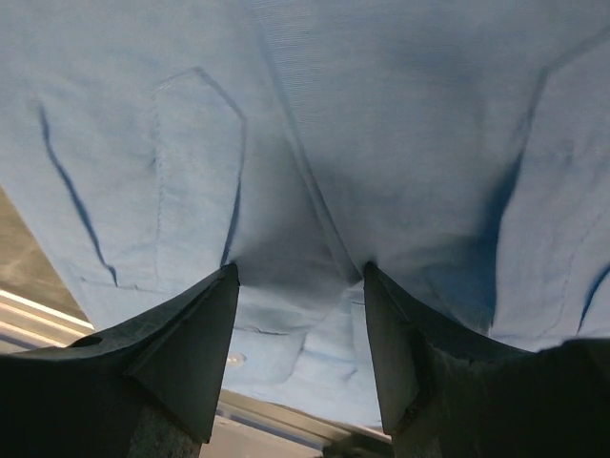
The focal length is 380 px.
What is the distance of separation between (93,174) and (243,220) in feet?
0.184

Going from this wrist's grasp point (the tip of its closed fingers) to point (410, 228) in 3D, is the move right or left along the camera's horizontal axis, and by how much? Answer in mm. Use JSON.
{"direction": "right", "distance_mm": 39}

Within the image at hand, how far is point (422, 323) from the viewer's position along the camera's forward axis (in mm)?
87

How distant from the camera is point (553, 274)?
0.134 metres

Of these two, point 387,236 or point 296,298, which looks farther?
point 296,298

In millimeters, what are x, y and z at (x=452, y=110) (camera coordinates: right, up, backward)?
(38, 31, -100)

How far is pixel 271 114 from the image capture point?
0.356ft

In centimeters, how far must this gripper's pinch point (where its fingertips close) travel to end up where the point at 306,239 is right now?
1.7

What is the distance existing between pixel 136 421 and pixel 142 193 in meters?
0.089

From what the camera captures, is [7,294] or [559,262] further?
[7,294]

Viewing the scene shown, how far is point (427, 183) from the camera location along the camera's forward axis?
11.6cm

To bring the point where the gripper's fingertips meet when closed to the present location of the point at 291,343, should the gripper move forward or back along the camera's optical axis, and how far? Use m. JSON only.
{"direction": "forward", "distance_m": 0.032}

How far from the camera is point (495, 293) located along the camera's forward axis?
0.465 ft

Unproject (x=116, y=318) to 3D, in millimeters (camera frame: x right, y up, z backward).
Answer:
(-103, -48, -195)

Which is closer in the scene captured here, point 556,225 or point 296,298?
point 556,225

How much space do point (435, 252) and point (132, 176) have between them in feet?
0.365

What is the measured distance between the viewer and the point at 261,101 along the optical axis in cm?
10.6

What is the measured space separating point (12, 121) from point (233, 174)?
7.6 centimetres

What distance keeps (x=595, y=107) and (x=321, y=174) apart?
0.074 meters

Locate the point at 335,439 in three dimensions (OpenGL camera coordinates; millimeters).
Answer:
(18, -165, -289)

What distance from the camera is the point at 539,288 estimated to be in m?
0.139

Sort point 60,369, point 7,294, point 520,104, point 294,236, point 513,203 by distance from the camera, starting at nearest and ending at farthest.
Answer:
point 60,369, point 520,104, point 513,203, point 294,236, point 7,294

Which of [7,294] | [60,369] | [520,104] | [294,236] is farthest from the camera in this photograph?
[7,294]

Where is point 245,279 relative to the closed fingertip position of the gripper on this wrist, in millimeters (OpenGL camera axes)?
(-23, -3, -7)

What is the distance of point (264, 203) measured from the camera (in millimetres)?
131

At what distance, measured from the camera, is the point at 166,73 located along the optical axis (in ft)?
0.345

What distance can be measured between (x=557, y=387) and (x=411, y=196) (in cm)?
8.8
